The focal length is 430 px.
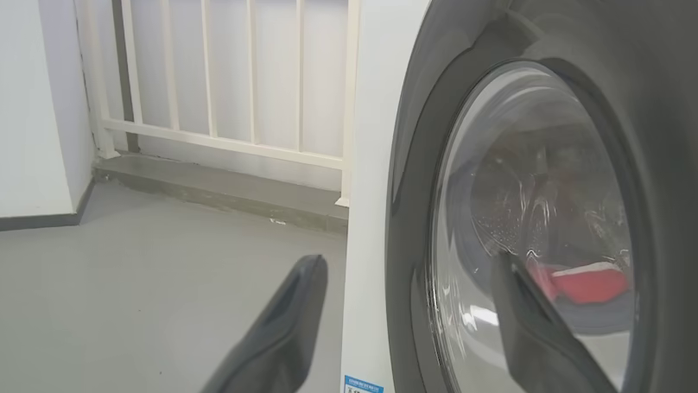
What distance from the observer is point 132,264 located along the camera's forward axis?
132.4 centimetres

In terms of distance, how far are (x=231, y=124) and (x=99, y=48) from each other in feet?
2.03

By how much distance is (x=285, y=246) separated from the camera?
1.42m

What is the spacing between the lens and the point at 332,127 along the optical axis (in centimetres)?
151.8

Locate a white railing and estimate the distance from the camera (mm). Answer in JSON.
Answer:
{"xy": [251, 26], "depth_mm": 1465}

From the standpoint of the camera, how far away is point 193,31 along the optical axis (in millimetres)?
1601

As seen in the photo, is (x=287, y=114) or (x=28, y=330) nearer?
(x=28, y=330)

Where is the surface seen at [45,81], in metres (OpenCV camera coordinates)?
(-0.920, -0.351, 1.383)

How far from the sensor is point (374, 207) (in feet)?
1.79

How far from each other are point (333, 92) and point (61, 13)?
0.93m

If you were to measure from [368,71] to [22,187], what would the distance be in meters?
1.47

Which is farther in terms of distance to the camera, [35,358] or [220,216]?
[220,216]

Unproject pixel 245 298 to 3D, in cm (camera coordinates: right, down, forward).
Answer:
(-26.5, 26.8, 114.7)

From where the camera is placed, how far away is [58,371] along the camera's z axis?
0.90m

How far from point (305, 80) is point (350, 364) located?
107.3cm

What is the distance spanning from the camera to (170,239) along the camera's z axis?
4.842ft

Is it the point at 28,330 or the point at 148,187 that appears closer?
the point at 28,330

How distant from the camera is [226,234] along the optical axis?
1512 mm
